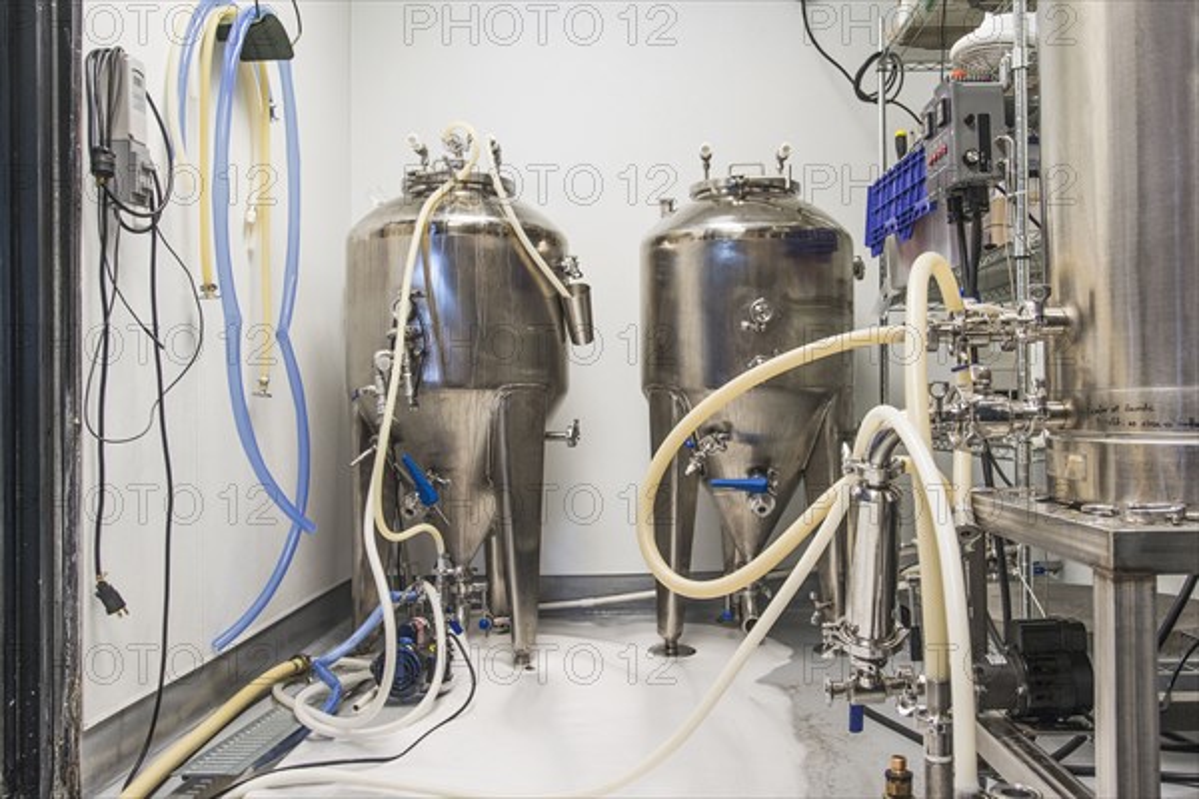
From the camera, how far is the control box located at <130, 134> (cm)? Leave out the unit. 236
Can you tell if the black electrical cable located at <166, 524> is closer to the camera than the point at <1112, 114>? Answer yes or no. no
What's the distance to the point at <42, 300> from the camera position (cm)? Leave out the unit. 220
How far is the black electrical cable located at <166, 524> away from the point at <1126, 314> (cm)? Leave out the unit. 204
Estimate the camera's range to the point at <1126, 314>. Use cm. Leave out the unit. 177
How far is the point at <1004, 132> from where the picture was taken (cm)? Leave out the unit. 256
